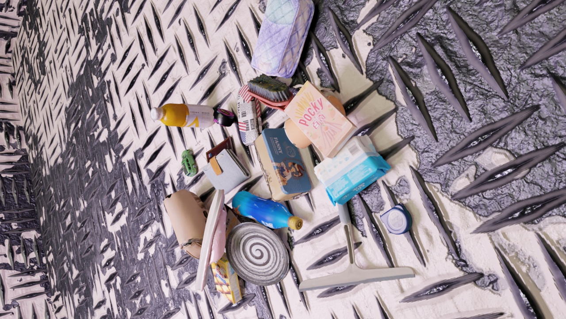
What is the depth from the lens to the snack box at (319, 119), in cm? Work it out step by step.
Edge pixels: (293, 97), (343, 145)
True span across the line of sight: about 14.2 cm
Span in the image = sqrt((343 - 293)^2 + (145 - 97)^2) = 69 px
Focal length: about 410 px
Depth = focal length * true span / span in the image = 410 * 14.2 / 69 = 84.4 cm
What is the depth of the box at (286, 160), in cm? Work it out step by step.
Edge pixels: (267, 128), (293, 198)
True span across the line of sight: about 17.7 cm
Span in the image = sqrt((293 - 267)^2 + (198 - 128)^2) = 75 px
Depth = focal length * true span / span in the image = 410 * 17.7 / 75 = 96.8 cm
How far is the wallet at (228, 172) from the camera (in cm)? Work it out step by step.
Edge pixels: (211, 158), (233, 188)
True span across the line of sight: about 10.6 cm
Span in the image = sqrt((233 - 211)^2 + (188 - 158)^2) = 37 px
Depth = focal length * true span / span in the image = 410 * 10.6 / 37 = 117.5 cm
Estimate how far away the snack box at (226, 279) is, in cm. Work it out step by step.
Edge pixels: (219, 259), (234, 303)
True span across the line of sight: about 13.1 cm
Span in the image = sqrt((234 - 219)^2 + (303 - 259)^2) = 46 px
Depth = focal length * true span / span in the image = 410 * 13.1 / 46 = 116.8 cm
